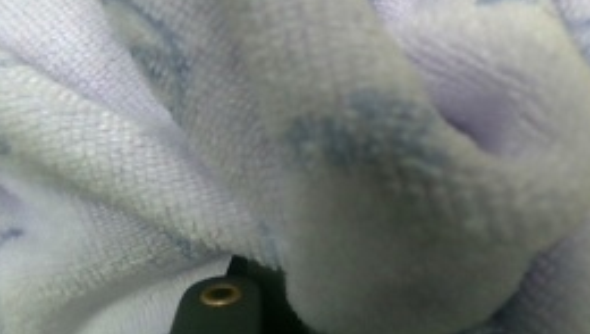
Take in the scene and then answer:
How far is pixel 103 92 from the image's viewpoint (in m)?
0.082

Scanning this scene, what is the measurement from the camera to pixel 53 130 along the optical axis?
0.266 feet

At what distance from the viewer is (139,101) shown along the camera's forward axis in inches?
3.20

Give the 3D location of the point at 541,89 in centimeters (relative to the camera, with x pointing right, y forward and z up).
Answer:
(2.8, 5.5, 0.9)

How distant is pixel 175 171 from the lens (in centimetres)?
8.0

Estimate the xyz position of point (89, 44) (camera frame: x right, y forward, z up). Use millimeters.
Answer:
(-33, 82, 20)

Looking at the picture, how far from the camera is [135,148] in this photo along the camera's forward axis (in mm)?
80

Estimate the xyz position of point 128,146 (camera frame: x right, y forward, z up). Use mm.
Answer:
(-26, 80, 3)

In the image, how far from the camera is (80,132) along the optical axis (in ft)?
0.264

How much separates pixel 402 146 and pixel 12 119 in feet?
0.210

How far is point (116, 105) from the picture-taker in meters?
0.082

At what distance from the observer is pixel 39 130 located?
81 mm

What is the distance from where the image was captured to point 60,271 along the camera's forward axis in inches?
3.70
